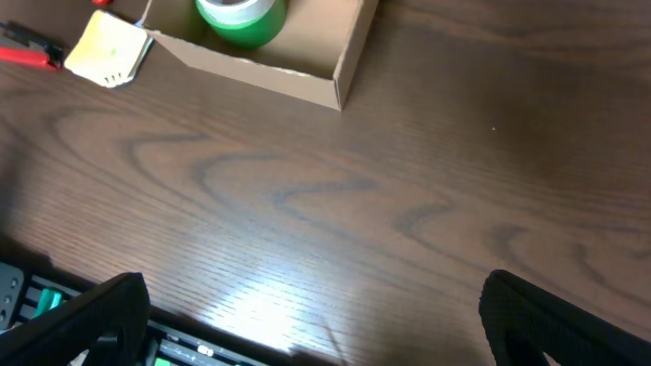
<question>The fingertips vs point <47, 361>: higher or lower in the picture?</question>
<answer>Higher.</answer>
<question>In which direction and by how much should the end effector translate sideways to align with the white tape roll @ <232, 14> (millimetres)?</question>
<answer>Left: 73 mm.</answer>
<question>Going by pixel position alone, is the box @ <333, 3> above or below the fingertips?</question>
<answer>Above.</answer>
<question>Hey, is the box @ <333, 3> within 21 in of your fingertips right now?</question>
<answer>Yes.</answer>
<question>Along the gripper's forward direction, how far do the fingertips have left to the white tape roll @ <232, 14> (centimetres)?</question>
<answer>26.8 cm.</answer>
